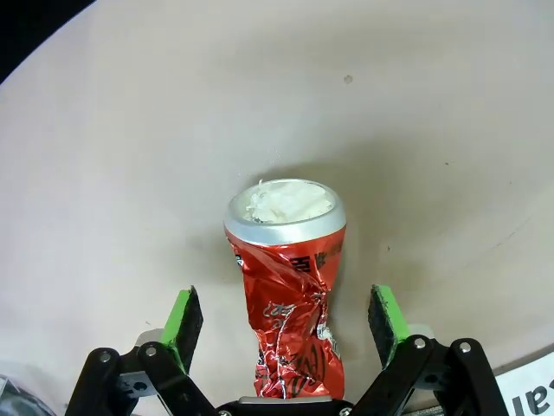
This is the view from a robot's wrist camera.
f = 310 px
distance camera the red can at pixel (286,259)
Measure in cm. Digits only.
11.2
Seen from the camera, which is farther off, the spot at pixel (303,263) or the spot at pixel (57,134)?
spot at pixel (57,134)
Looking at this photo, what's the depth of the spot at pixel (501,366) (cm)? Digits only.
17.6
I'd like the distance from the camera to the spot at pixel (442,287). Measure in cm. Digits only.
16.1
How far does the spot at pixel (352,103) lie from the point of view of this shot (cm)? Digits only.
13.7
